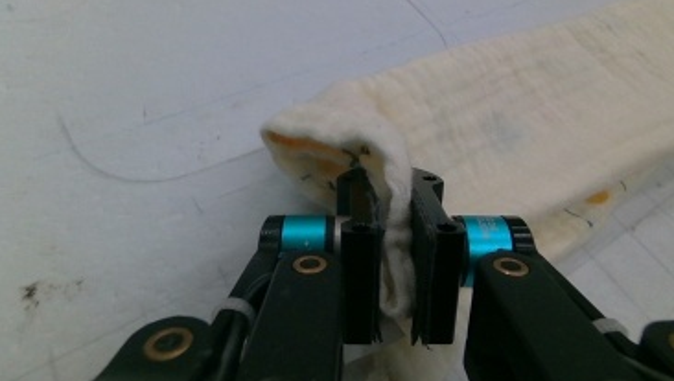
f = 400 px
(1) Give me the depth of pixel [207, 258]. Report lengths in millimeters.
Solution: 106 millimeters.
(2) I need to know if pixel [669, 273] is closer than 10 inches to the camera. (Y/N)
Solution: Y.
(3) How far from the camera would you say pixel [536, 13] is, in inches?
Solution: 7.5 inches.
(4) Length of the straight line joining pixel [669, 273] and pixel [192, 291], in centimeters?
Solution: 14.1 centimeters.
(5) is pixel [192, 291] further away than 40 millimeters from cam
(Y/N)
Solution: Y.
